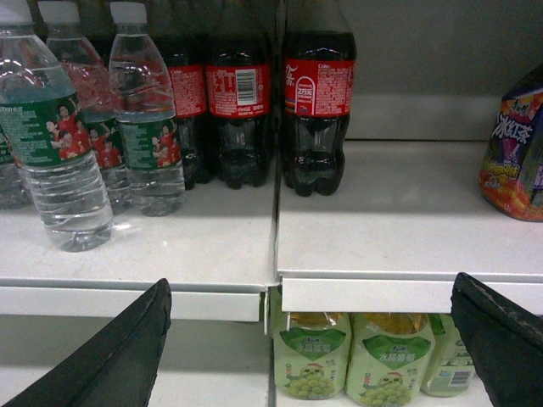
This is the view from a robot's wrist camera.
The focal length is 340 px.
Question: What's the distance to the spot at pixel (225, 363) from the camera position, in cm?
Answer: 52.7 centimeters.

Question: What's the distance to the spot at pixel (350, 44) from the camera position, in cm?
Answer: 36.7 centimeters.

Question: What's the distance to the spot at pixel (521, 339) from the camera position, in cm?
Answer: 7.3 centimeters.

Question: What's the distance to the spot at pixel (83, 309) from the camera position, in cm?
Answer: 31.6 centimeters.

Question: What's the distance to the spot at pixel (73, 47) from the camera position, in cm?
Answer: 32.7 centimeters.

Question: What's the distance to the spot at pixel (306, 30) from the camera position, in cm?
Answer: 37.9 centimeters.

